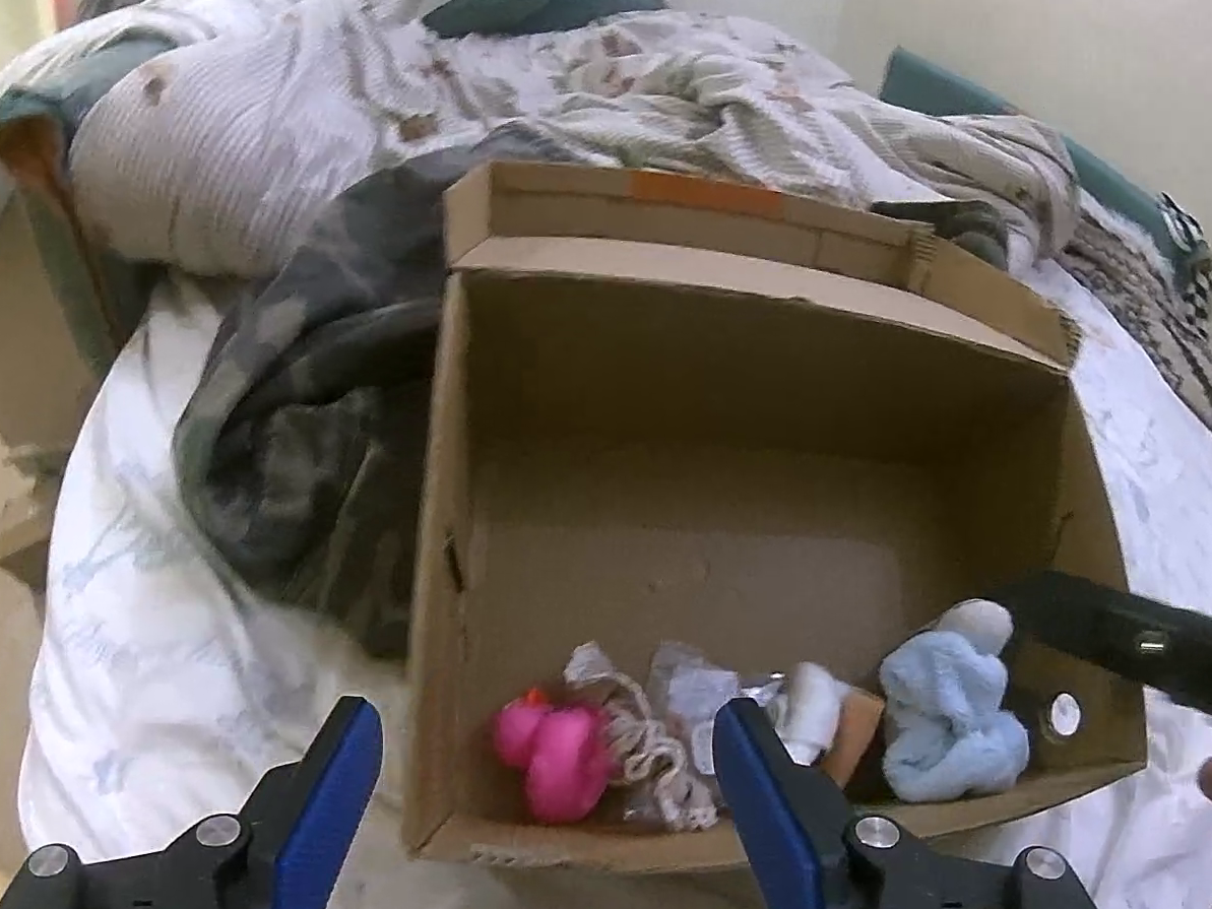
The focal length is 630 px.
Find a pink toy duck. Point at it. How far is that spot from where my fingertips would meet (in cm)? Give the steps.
Where the fingertips would meet: at (545, 704), depth ≈ 13.1 cm
Pink toy duck: at (562, 750), depth ≈ 20.9 cm
Forward = object depth - fingertip depth = 20.9 - 13.1 = 7.8 cm
Right of the fingertips ≈ 0.6 cm
Down from the fingertips ≈ 3.8 cm
Straight-line distance = √(forward² + right² + down²) = √(7.8² + 0.6² + 3.8²) = 8.7 cm
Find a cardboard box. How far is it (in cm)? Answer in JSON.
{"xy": [776, 461], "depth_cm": 30.3}
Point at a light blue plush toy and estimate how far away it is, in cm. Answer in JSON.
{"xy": [951, 745], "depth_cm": 20.0}
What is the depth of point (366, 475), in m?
0.261
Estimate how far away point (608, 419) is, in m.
0.287
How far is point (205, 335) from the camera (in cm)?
38.6
